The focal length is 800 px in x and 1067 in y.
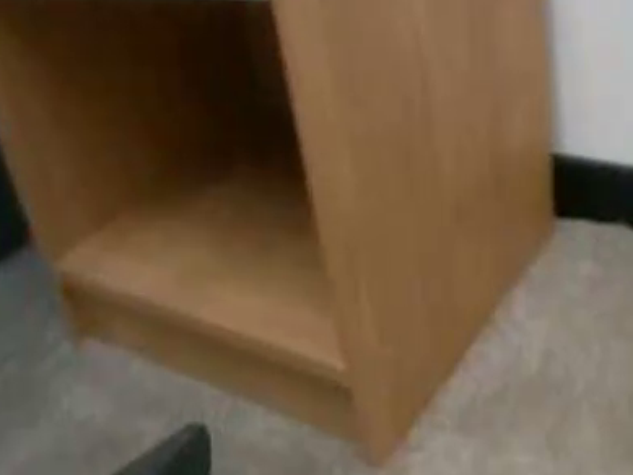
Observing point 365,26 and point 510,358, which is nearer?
point 365,26

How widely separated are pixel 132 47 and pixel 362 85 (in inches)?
15.25

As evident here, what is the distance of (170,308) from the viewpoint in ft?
2.418

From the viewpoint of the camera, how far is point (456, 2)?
24.86 inches

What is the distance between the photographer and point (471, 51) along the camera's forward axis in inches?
25.80

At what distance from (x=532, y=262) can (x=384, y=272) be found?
228mm

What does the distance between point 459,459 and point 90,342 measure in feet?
1.397

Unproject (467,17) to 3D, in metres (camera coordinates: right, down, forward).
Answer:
(0.123, -0.132, 0.645)

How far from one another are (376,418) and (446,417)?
0.067 m

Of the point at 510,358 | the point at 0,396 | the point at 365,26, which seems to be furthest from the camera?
the point at 0,396

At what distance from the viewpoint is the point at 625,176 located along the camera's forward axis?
2.455 ft

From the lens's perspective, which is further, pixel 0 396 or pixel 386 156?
pixel 0 396

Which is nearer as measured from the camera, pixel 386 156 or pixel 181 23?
pixel 386 156

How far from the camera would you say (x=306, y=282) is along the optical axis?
2.315 feet

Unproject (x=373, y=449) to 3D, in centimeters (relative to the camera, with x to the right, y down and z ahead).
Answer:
(4.5, 12.4, 61.7)

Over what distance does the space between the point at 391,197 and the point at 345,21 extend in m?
0.105

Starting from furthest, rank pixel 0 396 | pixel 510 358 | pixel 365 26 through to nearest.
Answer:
pixel 0 396 → pixel 510 358 → pixel 365 26

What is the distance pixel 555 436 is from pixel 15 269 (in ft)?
2.261

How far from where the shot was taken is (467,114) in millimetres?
658

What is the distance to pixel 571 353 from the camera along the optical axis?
2.146 ft

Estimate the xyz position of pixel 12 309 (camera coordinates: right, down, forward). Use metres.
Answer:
(-0.326, 0.063, 0.954)

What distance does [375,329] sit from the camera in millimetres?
596

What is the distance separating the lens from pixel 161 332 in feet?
2.575
